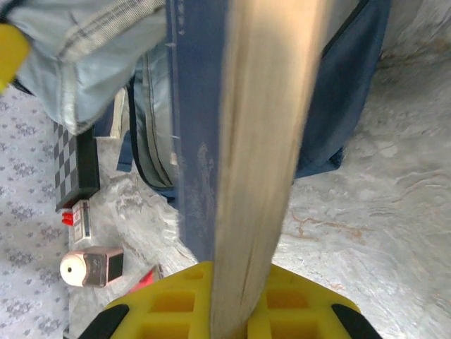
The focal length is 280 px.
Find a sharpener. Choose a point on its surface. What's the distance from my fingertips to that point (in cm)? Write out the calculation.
Where the fingertips would meet: at (229, 274), depth: about 9.4 cm
Sharpener: at (90, 267), depth: about 45.2 cm
Ahead = object depth - fingertip depth = 45.2 - 9.4 = 35.8 cm
Right of the fingertips: about -22.7 cm
Down from the fingertips: about 12.6 cm
Distance = sqrt(ahead^2 + right^2 + down^2) = sqrt(35.8^2 + (-22.7)^2 + 12.6^2) = 44.2 cm
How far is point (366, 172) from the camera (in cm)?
22.0
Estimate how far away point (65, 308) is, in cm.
72.8
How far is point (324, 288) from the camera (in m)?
0.071
